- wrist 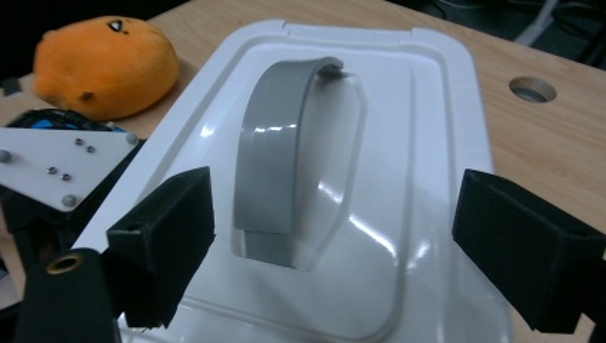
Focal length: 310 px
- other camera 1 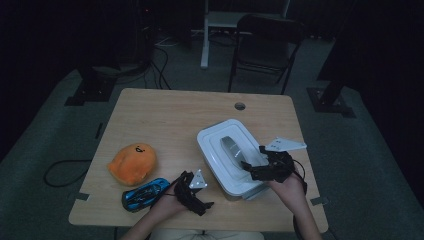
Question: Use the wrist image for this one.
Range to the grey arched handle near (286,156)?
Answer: 12.0 cm

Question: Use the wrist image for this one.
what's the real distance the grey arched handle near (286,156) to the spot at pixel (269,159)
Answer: 0.7 cm

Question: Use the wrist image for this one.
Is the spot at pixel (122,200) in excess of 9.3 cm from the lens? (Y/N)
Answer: Y

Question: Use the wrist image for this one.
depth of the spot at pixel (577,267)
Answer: 6.3 cm

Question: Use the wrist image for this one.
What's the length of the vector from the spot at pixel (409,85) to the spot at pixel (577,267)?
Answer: 14.7 cm

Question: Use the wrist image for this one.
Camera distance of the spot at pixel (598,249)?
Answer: 6.1 cm

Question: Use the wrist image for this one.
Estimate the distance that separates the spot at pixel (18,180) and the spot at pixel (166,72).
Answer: 23.5 cm

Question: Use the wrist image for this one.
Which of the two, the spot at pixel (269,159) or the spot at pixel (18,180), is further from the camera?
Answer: the spot at pixel (18,180)

